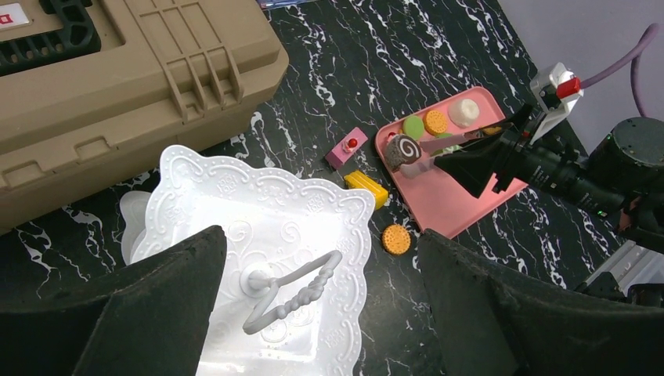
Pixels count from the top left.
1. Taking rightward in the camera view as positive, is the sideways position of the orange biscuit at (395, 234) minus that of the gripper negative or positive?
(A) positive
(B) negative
A
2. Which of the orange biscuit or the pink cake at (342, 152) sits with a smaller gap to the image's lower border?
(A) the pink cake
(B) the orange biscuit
B
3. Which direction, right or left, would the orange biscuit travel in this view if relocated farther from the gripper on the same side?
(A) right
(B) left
A
